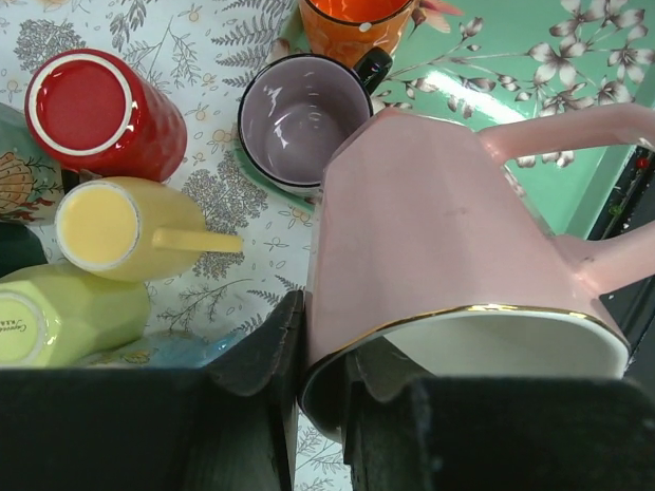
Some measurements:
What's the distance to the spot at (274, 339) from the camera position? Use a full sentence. The image puts the spot at (274, 339) at a depth of 97 mm.
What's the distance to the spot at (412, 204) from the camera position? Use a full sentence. The image puts the spot at (412, 204) at a depth of 107 mm.
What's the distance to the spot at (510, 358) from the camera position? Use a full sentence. The image puts the spot at (510, 358) at a depth of 135 mm.
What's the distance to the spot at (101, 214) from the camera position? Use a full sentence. The image puts the spot at (101, 214) at a depth of 255 mm.
